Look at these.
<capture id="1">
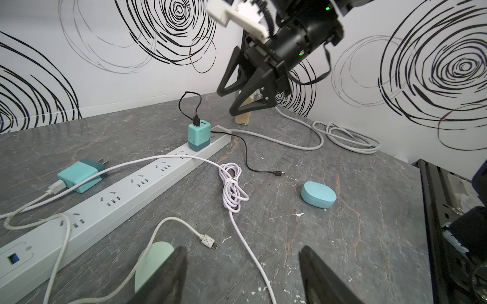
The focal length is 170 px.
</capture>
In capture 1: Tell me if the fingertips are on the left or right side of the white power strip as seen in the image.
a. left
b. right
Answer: b
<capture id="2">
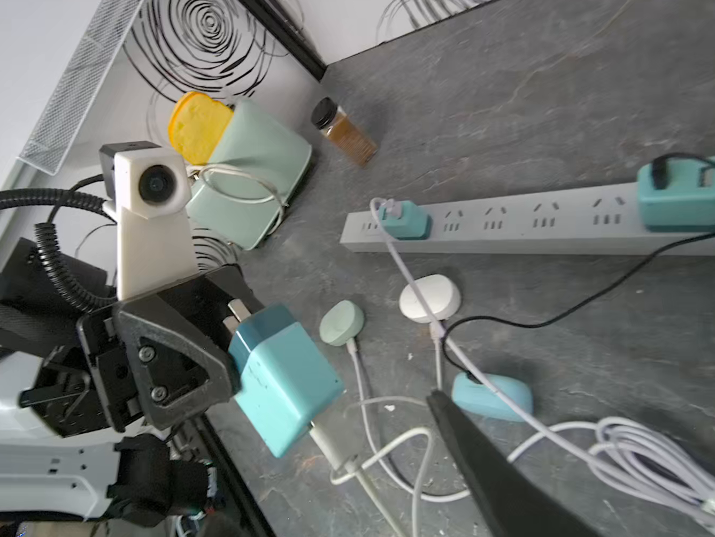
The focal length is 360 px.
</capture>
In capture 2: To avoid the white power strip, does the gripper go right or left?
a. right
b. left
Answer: b
